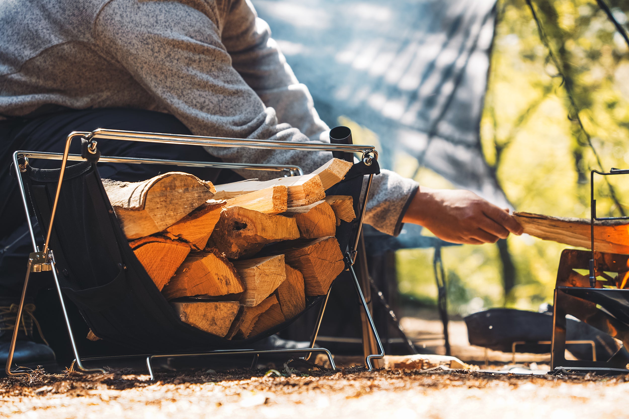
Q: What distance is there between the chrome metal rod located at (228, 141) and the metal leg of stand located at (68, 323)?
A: 284 millimetres
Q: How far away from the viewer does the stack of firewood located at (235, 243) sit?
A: 840 millimetres
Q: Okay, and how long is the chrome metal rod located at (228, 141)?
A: 350 millimetres
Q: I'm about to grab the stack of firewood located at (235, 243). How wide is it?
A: 276 millimetres
